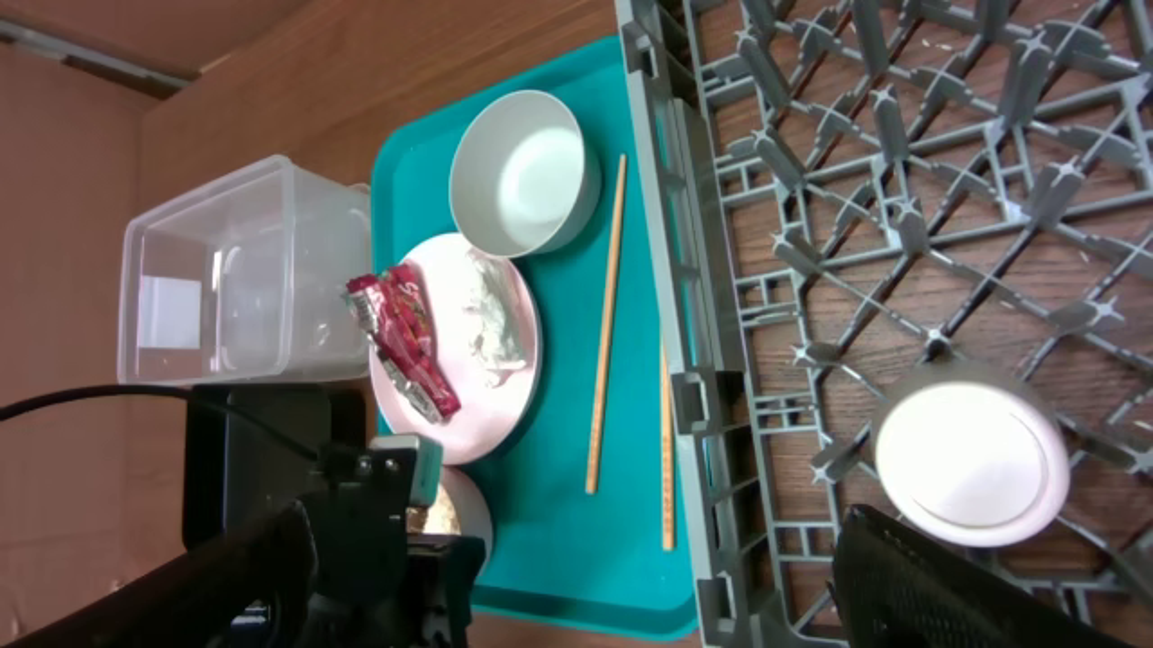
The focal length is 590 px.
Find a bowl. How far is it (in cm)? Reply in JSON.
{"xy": [526, 170], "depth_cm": 45.6}
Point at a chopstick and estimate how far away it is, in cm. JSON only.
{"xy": [618, 206], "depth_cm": 41.3}
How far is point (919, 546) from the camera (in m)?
0.076
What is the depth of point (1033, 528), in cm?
19.2
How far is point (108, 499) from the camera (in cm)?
80.8
